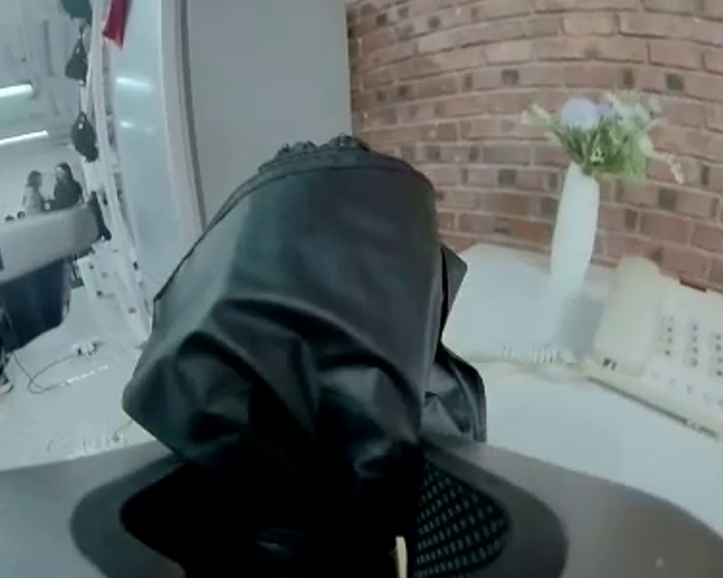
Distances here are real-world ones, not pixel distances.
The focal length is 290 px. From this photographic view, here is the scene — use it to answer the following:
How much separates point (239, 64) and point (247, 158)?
0.661 feet

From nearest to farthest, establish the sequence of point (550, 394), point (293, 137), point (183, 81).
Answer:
point (550, 394) < point (183, 81) < point (293, 137)

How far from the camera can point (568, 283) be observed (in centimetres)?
47.3

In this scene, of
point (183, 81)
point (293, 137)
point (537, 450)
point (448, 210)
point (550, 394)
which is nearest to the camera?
point (537, 450)

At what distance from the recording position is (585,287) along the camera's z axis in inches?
18.04

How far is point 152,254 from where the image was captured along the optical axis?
63.2 cm

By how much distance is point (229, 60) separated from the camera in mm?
453

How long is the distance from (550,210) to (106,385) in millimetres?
1947

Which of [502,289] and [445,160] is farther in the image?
[445,160]

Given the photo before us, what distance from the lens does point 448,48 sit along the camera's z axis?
60.9 centimetres

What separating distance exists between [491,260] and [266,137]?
0.554 meters

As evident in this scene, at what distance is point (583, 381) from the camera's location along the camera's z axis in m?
0.237

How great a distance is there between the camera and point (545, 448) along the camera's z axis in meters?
0.183

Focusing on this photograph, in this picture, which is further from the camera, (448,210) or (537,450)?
(448,210)

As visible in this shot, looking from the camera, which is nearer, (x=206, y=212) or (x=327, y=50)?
(x=206, y=212)

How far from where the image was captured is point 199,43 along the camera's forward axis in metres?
0.393

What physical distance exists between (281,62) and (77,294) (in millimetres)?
3540

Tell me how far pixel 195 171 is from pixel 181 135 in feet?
0.236

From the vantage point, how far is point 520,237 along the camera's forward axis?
675 mm

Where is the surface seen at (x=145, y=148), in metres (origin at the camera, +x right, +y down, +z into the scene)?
(-0.450, -0.306, 0.479)

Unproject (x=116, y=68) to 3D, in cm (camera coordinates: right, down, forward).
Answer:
(-61.7, -59.4, 48.5)

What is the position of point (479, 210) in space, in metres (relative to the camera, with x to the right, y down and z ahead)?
(0.304, -0.199, 0.716)

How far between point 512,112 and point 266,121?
55.9 centimetres
